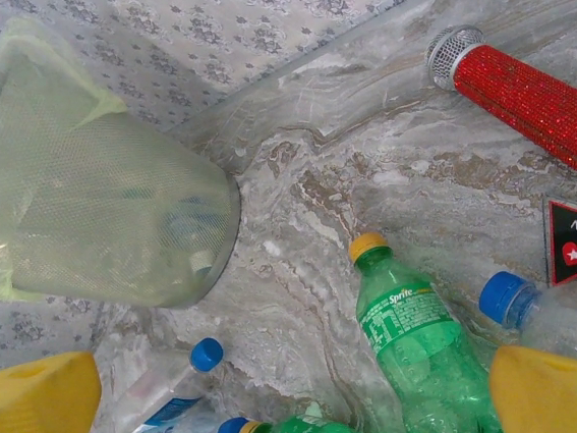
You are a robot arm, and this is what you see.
* **measured depth of the green Sprite bottle seen at (412, 340):** 9.4 in
* **the red glittery cylinder seen at (544, 101) z distance from camera:** 9.9 in
* **camera-to-bin seen at (97, 218) distance:** 15.2 in
* **the spot at pixel (533, 155) depth from viewpoint:** 11.1 in
* **farther target (the spot at pixel (187, 54), the spot at pixel (241, 269)):** the spot at pixel (187, 54)
* **viewer distance to the spot at pixel (242, 364):** 16.6 in
